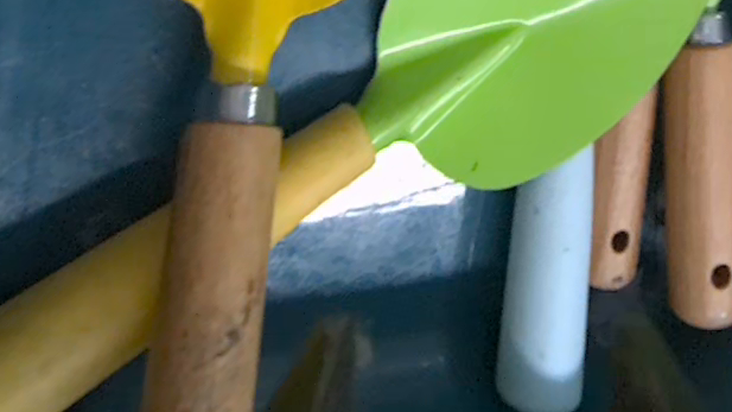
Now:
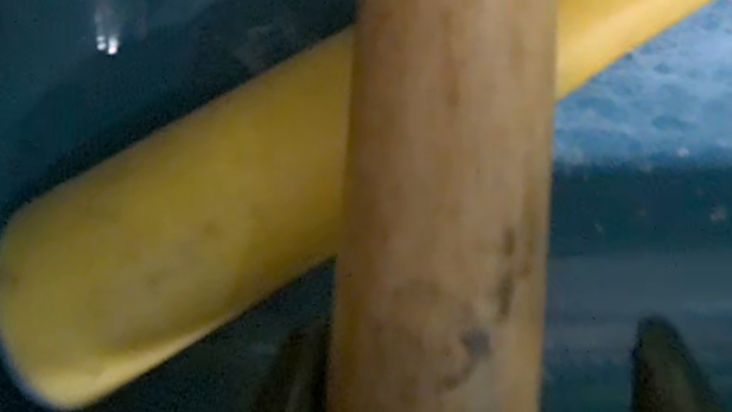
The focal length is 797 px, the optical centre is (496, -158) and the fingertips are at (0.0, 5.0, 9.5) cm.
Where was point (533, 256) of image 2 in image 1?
[260, 295]
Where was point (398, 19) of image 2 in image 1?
[205, 179]
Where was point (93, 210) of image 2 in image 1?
out of view
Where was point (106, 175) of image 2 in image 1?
[3, 312]
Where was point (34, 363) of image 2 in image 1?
out of view
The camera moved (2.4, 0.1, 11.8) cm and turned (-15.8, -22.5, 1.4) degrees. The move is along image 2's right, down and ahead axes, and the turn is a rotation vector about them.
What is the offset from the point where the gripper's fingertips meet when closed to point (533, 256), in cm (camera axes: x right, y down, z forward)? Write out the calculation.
In image 1: (260, 295)
Lens distortion: small, but non-square pixels can throw off triangulation
Estimated depth ≈ 7.9 cm
Right of the camera ≈ 0.4 cm
Down from the camera ≈ 3.9 cm
From the fingertips = (right, down, depth) − fingertips = (0.4, 3.9, 7.9) − (0.0, 5.0, 9.5) = (0.4, -1.1, -1.6) cm
Is that point where the fingertips would close? maybe
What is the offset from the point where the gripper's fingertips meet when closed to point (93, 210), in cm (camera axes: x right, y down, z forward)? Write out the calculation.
In image 1: out of view, so can't triangulate
Estimated depth ≈ 10.8 cm
Right of the camera ≈ -5.5 cm
Down from the camera ≈ 4.7 cm
From the fingertips = (right, down, depth) − fingertips = (-5.5, 4.7, 10.8) − (0.0, 5.0, 9.5) = (-5.5, -0.3, 1.3) cm
Is that point where the fingertips would close? no
